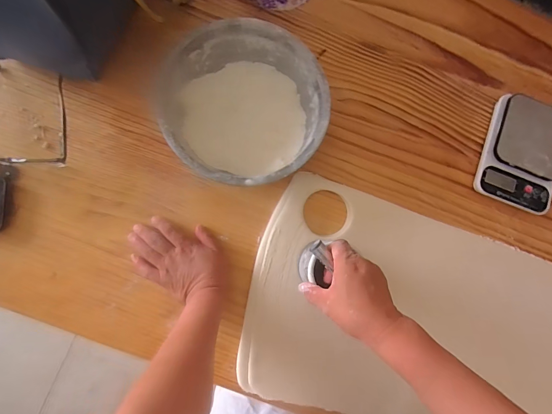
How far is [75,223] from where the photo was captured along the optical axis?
1.519 ft

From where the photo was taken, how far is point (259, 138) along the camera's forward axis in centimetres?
51.3

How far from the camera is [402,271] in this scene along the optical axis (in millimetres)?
509

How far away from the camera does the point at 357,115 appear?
1.740 feet

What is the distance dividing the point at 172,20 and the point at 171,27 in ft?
0.034

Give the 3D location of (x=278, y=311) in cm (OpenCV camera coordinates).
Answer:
(0.3, 15.7, 46.8)

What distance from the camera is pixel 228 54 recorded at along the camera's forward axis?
0.459 metres

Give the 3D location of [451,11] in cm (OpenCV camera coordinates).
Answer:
(31.3, -34.8, 55.6)

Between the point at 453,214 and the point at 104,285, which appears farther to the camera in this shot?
the point at 453,214

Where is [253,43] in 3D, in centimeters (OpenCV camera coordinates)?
(-3.2, -23.4, 44.7)

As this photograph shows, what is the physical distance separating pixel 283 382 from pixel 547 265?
473 mm

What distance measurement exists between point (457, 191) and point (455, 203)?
2.2 cm

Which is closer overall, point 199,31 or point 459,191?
point 199,31

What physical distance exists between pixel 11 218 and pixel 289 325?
441mm

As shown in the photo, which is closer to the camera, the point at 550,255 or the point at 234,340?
the point at 234,340

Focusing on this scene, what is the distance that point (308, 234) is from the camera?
1.589 ft

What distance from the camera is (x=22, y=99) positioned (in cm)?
46.1

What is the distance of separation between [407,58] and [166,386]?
1.932 feet

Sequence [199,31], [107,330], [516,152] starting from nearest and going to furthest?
[199,31] < [107,330] < [516,152]

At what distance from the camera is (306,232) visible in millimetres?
484

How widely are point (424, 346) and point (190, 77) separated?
1.499ft

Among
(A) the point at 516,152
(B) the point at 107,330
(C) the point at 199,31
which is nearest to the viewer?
(C) the point at 199,31

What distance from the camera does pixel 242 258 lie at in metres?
0.484
